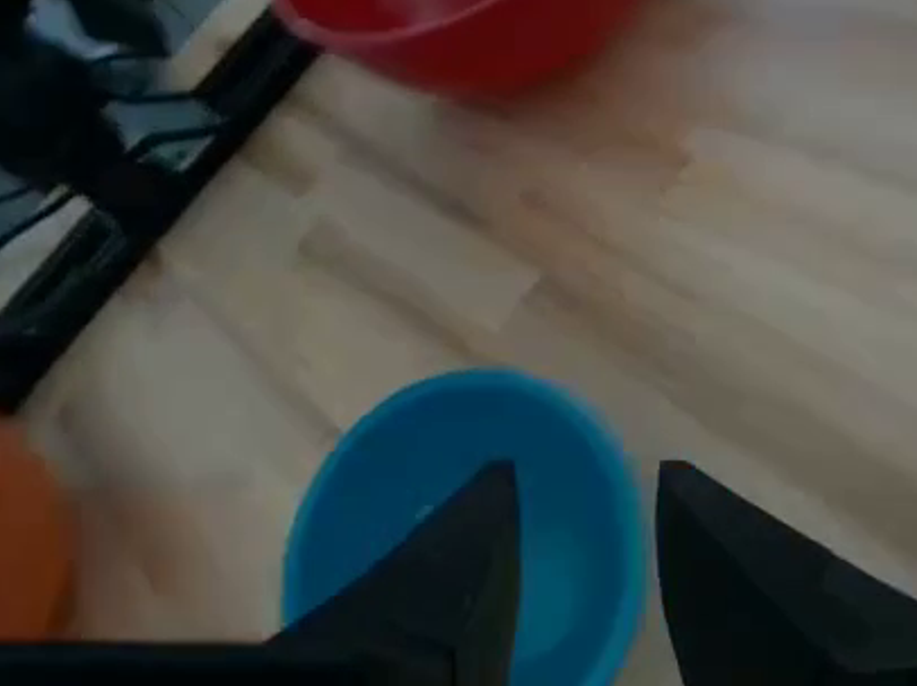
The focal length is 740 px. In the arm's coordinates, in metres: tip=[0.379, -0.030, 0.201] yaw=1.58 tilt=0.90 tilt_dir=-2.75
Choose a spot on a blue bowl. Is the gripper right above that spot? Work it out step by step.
Blue bowl: at (572, 544)
Spot straight below the gripper: (781, 624)
Offset right in the image ≈ -0.075 m
Offset up in the image ≈ 0.033 m
Image right, in the arm's axes = (cos(yaw), sin(yaw)) = (cos(1.58), sin(1.58)) = (-0.009, 1.000)
Image up, in the arm's axes = (-sin(yaw), cos(yaw)) = (-1.000, -0.009)
Move = offset right × image right + offset up × image up = -0.075 × (-0.009, 1.000) + 0.033 × (-1.000, -0.009) = (-0.032, -0.075) m
New position = tip + move = (0.379, -0.030) + (-0.032, -0.075) = (0.347, -0.105) m
Length of the move = √((-0.032)² + (-0.075)²) = 0.082 m
Lined up (within 0.02 m)? 0.082 ≥ 0.02, so no
